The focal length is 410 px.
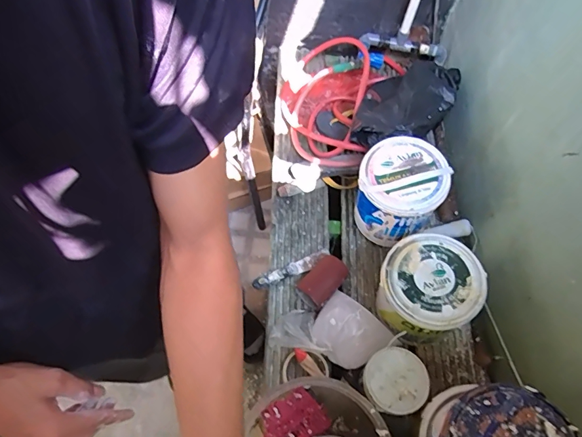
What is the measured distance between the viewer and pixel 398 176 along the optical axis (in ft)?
2.74

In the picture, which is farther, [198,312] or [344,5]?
[344,5]

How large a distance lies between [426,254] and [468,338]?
24.9 cm

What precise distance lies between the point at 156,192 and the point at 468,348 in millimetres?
781

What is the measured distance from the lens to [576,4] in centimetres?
63.8

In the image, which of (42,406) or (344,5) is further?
(344,5)

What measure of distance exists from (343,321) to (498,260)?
0.34m

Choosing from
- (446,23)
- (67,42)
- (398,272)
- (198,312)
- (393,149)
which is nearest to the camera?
(67,42)

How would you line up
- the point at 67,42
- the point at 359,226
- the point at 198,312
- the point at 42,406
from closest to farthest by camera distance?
1. the point at 67,42
2. the point at 198,312
3. the point at 42,406
4. the point at 359,226

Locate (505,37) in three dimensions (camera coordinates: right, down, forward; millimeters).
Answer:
(430, -363, 820)

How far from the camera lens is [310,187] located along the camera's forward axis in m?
1.02

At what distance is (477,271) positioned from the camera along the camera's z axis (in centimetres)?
74.1

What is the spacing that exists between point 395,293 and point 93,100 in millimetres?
631

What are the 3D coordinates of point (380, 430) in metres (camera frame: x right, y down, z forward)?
(0.142, 0.335, 0.649)

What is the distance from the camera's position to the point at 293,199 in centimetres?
103.3

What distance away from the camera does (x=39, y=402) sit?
40.2 cm

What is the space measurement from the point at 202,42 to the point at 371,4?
102.5 centimetres

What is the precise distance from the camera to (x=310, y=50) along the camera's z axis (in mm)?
1217

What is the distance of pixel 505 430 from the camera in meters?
0.48

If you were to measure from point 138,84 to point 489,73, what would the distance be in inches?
33.85

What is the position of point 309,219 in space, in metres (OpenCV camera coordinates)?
(0.045, 0.002, 1.019)

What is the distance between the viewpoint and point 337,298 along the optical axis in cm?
87.3

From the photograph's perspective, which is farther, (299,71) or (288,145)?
(299,71)
